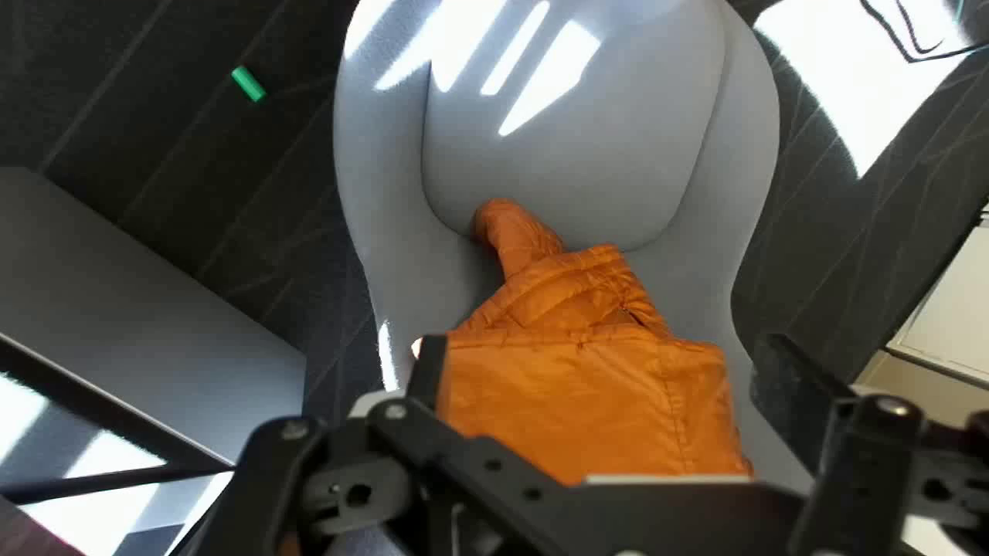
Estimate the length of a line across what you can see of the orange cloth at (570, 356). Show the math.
Actual size ≈ 29.5 cm
Edges: (473, 314), (735, 428)
Apparent size = √((735 - 473)² + (428 - 314)²) = 286 px
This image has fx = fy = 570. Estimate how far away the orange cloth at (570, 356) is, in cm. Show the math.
Depth = focal length × actual size / apparent size = 570 × 29.5 / 286 = 58.8 cm
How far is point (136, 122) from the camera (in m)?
1.055
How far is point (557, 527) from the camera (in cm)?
7.6
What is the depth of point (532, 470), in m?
0.090
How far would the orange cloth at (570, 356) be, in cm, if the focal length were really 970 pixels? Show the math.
Depth = focal length × actual size / apparent size = 970 × 29.5 / 286 = 100.1 cm
